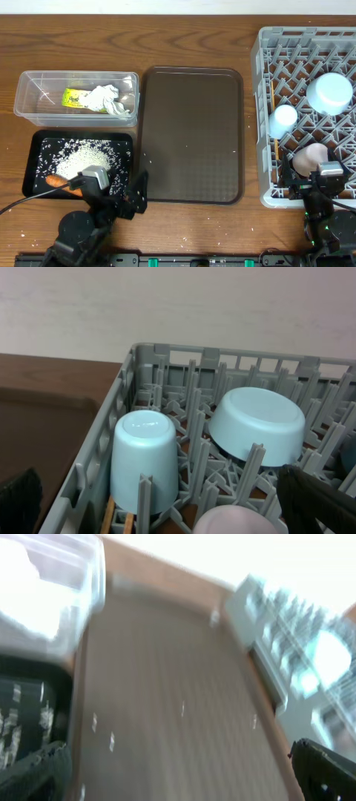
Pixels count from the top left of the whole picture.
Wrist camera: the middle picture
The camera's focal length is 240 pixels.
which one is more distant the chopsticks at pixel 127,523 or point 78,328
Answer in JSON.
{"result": "point 78,328"}
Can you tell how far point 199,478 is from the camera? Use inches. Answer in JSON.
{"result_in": 10}
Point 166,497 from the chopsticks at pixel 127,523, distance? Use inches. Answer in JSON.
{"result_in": 2}
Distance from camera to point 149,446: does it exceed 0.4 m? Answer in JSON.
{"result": false}
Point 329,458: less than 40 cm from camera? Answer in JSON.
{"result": true}
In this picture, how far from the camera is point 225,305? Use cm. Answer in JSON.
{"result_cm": 55}
